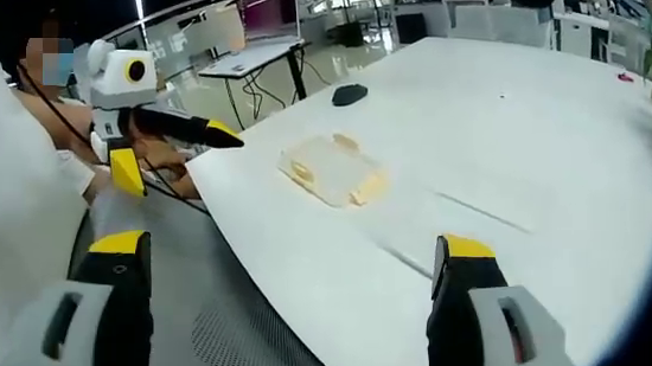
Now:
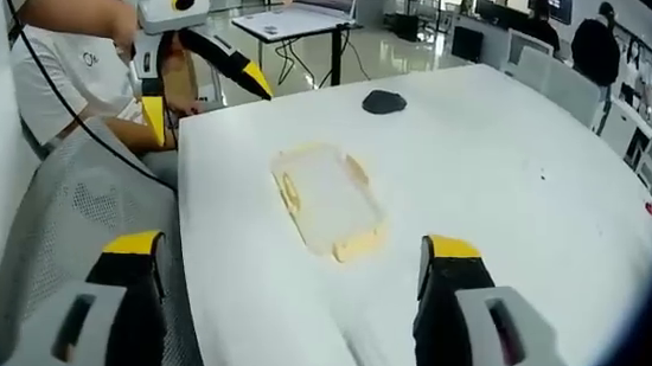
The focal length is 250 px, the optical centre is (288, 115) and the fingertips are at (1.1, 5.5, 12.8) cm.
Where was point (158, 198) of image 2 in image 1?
[199, 224]
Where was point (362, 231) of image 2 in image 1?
[367, 177]
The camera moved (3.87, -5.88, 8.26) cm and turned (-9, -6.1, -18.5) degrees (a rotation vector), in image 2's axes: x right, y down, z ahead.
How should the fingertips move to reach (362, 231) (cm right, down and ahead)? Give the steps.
Match in image 1: (367, 177)
Lens distortion: too large to triangulate
Estimated depth ~ 26.9 cm
Right of the camera ~ 9.0 cm
Down from the camera ~ 14.0 cm
From the fingertips = (right, down, depth) - fingertips = (9.0, 14.0, 26.9) - (1.1, 5.5, 12.8) = (7.9, 8.5, 14.1) cm
Would closing now pinch that exact spot? no
